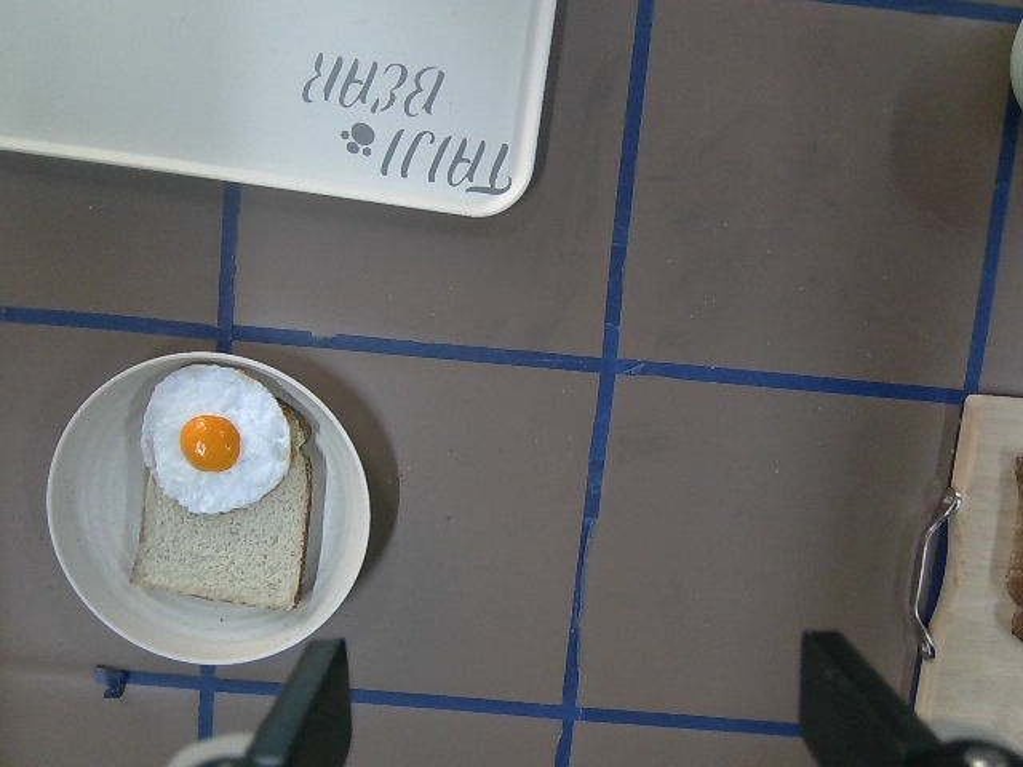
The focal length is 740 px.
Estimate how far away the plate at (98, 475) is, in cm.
45.1
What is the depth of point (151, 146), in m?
0.450
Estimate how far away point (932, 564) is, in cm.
48.9
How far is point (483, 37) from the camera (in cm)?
44.4
